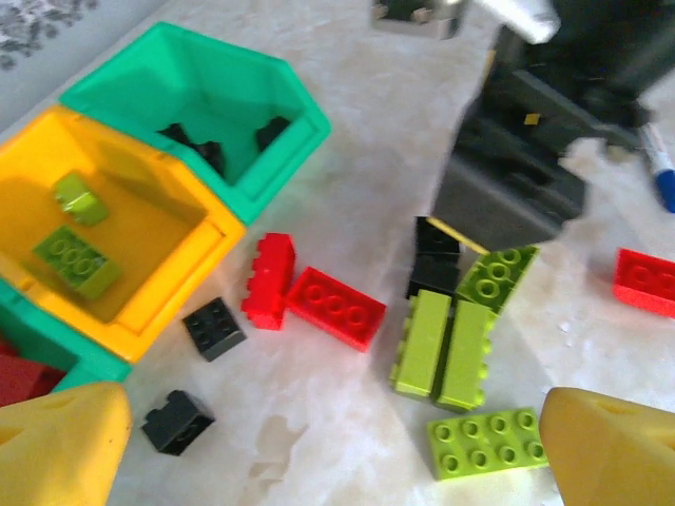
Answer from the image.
The real-world width of the small red lego at (324, 300) is close to 3.5cm.
The distance between the lens and the green plastic bin at (176, 74) is 40.0cm.
The longest measurement of the green plastic bin at (176, 74) is around 18.3cm.
The maximum extent of the small red lego at (324, 300) is roughly 6.5cm.
